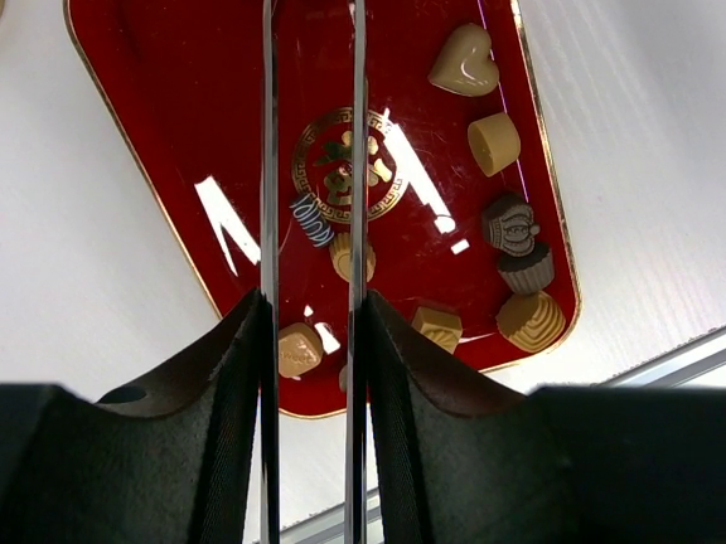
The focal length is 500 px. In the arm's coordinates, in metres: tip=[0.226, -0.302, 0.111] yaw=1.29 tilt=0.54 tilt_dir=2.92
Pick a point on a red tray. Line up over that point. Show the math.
Red tray: pixel (164, 11)
Going straight down, the gripper lands at: (321, 219)
Offset right in the picture ≈ -0.067 m
Offset up in the picture ≈ 0.090 m
Picture right, in the arm's axes = (cos(yaw), sin(yaw)) = (cos(1.29), sin(1.29)) = (0.277, 0.961)
Picture up, in the arm's axes = (-sin(yaw), cos(yaw)) = (-0.961, 0.277)
Move = offset right × picture right + offset up × picture up = -0.067 × (0.277, 0.961) + 0.090 × (-0.961, 0.277) = (-0.105, -0.039) m
New position = tip + move = (0.226, -0.302) + (-0.105, -0.039) = (0.121, -0.341) m
Distance to move = √((-0.105)² + (-0.039)²) = 0.112 m
Lined up before moving (within 0.02 m)? 0.112 ≥ 0.02, so no
